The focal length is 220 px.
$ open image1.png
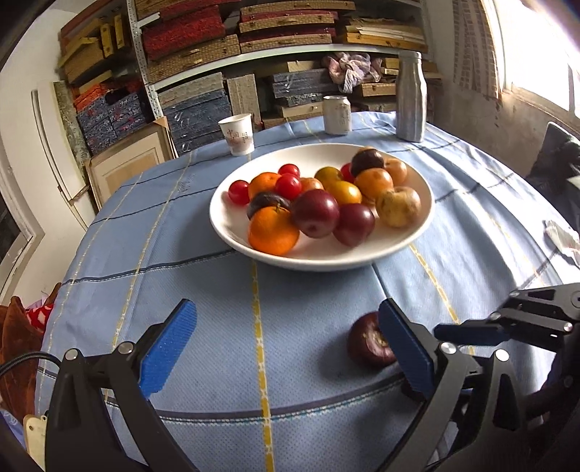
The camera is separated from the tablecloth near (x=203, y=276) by 213mm.
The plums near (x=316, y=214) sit 168mm from the camera.
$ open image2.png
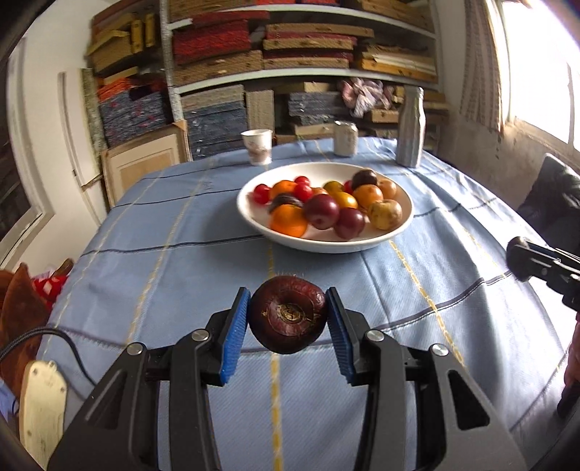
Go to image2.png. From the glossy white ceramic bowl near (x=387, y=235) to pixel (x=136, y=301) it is 296mm.
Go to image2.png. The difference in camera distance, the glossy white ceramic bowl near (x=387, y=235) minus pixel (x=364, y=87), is -905mm.
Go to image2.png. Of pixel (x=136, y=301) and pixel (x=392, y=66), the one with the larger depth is pixel (x=392, y=66).
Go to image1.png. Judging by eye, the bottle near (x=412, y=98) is 342mm from the camera.
